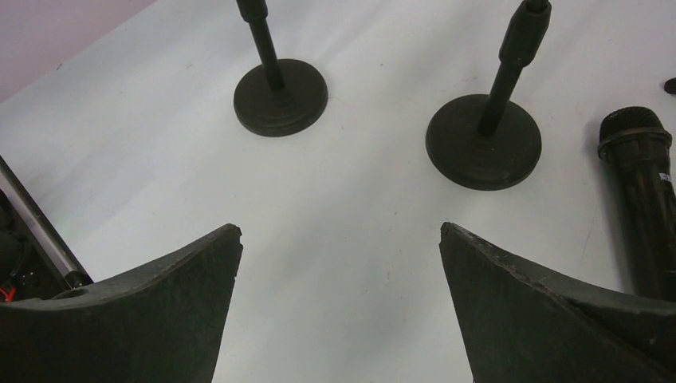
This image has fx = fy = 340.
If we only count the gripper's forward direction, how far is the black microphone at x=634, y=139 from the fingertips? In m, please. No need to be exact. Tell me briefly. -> 0.13 m from the fingertips.
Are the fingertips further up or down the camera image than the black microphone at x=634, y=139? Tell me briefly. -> In the camera image, the fingertips appear further down.
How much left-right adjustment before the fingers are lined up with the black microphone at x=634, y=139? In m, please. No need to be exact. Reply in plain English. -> Roughly 0.25 m to the right for the black microphone at x=634, y=139.
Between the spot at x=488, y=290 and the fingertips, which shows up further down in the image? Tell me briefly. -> The spot at x=488, y=290 is further down in the image.
